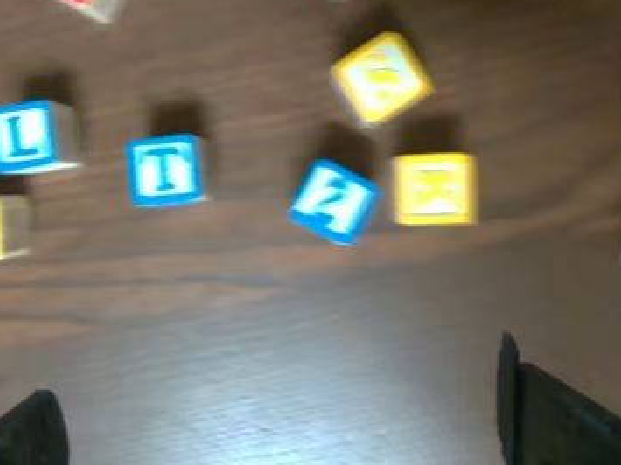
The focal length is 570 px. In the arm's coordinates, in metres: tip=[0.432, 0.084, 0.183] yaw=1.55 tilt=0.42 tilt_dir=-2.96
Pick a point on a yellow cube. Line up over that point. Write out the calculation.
Yellow cube: at (434, 187)
Where the gripper would land: (303, 281)
Error right in the image: about 0.058 m
Error up in the image: about 0.046 m
Image right, in the arm's axes = (cos(yaw), sin(yaw)) = (cos(1.55), sin(1.55)) = (0.021, 1.000)
Image up, in the arm's axes = (-sin(yaw), cos(yaw)) = (-1.000, 0.021)
Move = error right * image right + error up * image up = 0.058 * (0.021, 1.000) + 0.046 * (-1.000, 0.021) = (-0.045, 0.059) m
Target = tip + move = (0.432, 0.084) + (-0.045, 0.059) = (0.387, 0.143) m
Length of the move = sqrt((-0.045)^2 + 0.059^2) = 0.074 m
Already lined up (within 0.02 m)? 0.074 >= 0.02, so no
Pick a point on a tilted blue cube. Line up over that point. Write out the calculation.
Tilted blue cube: at (329, 198)
Where the gripper would land: (303, 281)
Error right in the image: about 0.012 m
Error up in the image: about 0.041 m
Image right, in the arm's axes = (cos(yaw), sin(yaw)) = (cos(1.55), sin(1.55)) = (0.021, 1.000)
Image up, in the arm's axes = (-sin(yaw), cos(yaw)) = (-1.000, 0.021)
Move = error right * image right + error up * image up = 0.012 * (0.021, 1.000) + 0.041 * (-1.000, 0.021) = (-0.041, 0.013) m
Target = tip + move = (0.432, 0.084) + (-0.041, 0.013) = (0.391, 0.097) m
Length of the move = sqrt((-0.041)^2 + 0.013^2) = 0.043 m
Already lined up (within 0.02 m)? 0.043 >= 0.02, so no
